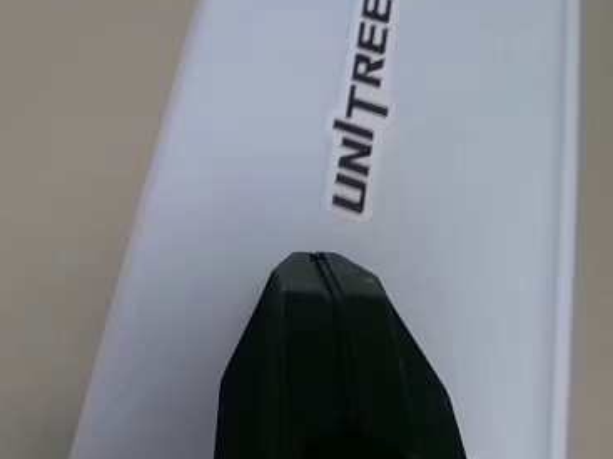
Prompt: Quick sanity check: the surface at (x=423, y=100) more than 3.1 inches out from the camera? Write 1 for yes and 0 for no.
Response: 1

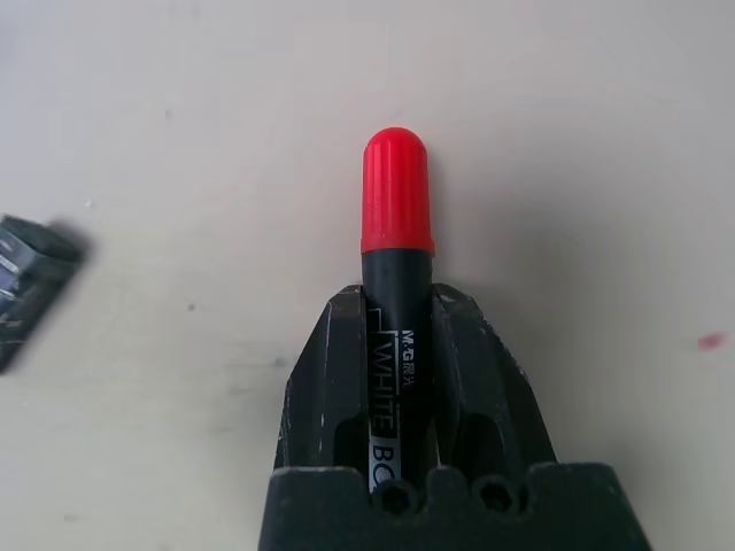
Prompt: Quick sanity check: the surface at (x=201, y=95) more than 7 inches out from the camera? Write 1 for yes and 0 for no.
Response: 0

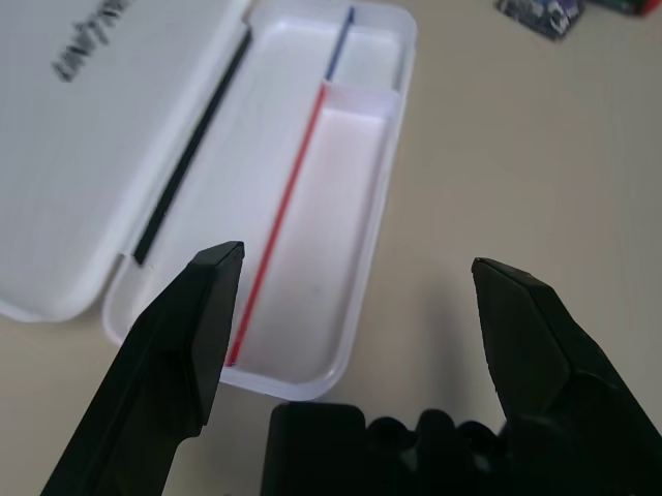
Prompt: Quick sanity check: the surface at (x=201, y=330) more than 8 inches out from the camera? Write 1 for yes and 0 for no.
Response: 0

